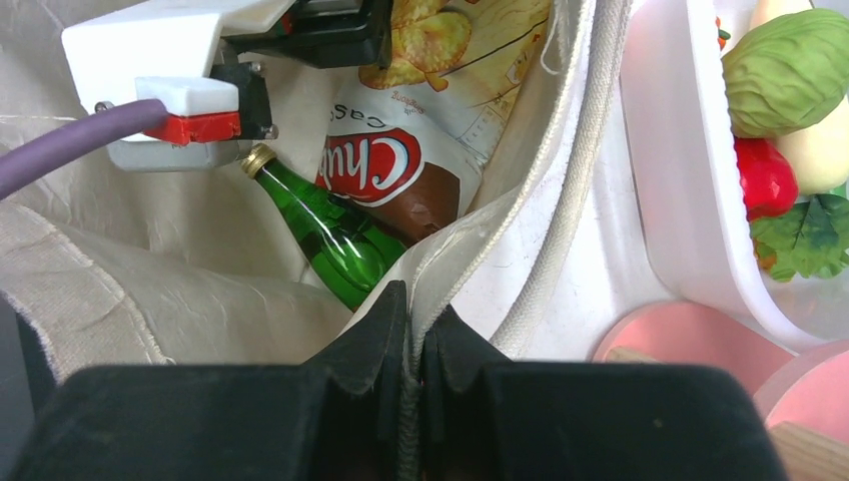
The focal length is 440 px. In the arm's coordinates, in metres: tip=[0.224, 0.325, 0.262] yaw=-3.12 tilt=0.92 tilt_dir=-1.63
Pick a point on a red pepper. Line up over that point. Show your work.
Red pepper: pixel (768, 179)
Where the gripper would land: (386, 271)
Error right in the picture ≈ 0.321 m
Error up in the picture ≈ 0.079 m
Picture right, in the arm's axes = (cos(yaw), sin(yaw)) = (cos(-3.12), sin(-3.12)) = (-1.000, -0.022)
Picture up, in the arm's axes = (-sin(yaw), cos(yaw)) = (0.022, -1.000)
Move = error right · picture right + error up · picture up = 0.321 · (-1.000, -0.022) + 0.079 · (0.022, -1.000) = (-0.319, -0.086) m
New position = tip + move = (0.224, 0.325) + (-0.319, -0.086) = (-0.095, 0.239) m
Distance to move = √((-0.319)² + (-0.086)²) = 0.330 m
Lined up to begin with (within 0.02 m)? 0.330 ≥ 0.02, so no
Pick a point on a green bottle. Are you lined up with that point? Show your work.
Green bottle: pixel (351, 253)
Where the gripper would land: (386, 271)
Error right in the picture ≈ -0.030 m
Error up in the picture ≈ 0.017 m
Picture right, in the arm's axes = (cos(yaw), sin(yaw)) = (cos(-3.12), sin(-3.12)) = (-1.000, -0.022)
Picture up, in the arm's axes = (-sin(yaw), cos(yaw)) = (0.022, -1.000)
Move = error right · picture right + error up · picture up = -0.030 · (-1.000, -0.022) + 0.017 · (0.022, -1.000) = (0.030, -0.016) m
New position = tip + move = (0.224, 0.325) + (0.030, -0.016) = (0.254, 0.309) m
Distance to move = √(0.030² + (-0.016)²) = 0.034 m
Lined up (within 0.02 m)? 0.034 ≥ 0.02, so no
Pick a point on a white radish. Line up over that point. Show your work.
White radish: pixel (815, 147)
Where the gripper would land: (386, 271)
Error right in the picture ≈ 0.374 m
Error up in the picture ≈ 0.110 m
Picture right, in the arm's axes = (cos(yaw), sin(yaw)) = (cos(-3.12), sin(-3.12)) = (-1.000, -0.022)
Picture up, in the arm's axes = (-sin(yaw), cos(yaw)) = (0.022, -1.000)
Move = error right · picture right + error up · picture up = 0.374 · (-1.000, -0.022) + 0.110 · (0.022, -1.000) = (-0.372, -0.118) m
New position = tip + move = (0.224, 0.325) + (-0.372, -0.118) = (-0.148, 0.207) m
Distance to move = √((-0.372)² + (-0.118)²) = 0.390 m
Lined up to begin with (within 0.02 m)? 0.390 ≥ 0.02, so no
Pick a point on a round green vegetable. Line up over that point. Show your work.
Round green vegetable: pixel (785, 65)
Where the gripper would land: (386, 271)
Error right in the picture ≈ 0.288 m
Error up in the picture ≈ 0.154 m
Picture right, in the arm's axes = (cos(yaw), sin(yaw)) = (cos(-3.12), sin(-3.12)) = (-1.000, -0.022)
Picture up, in the arm's axes = (-sin(yaw), cos(yaw)) = (0.022, -1.000)
Move = error right · picture right + error up · picture up = 0.288 · (-1.000, -0.022) + 0.154 · (0.022, -1.000) = (-0.285, -0.160) m
New position = tip + move = (0.224, 0.325) + (-0.285, -0.160) = (-0.061, 0.165) m
Distance to move = √((-0.285)² + (-0.160)²) = 0.327 m
Lined up to begin with (within 0.02 m)? 0.327 ≥ 0.02, so no
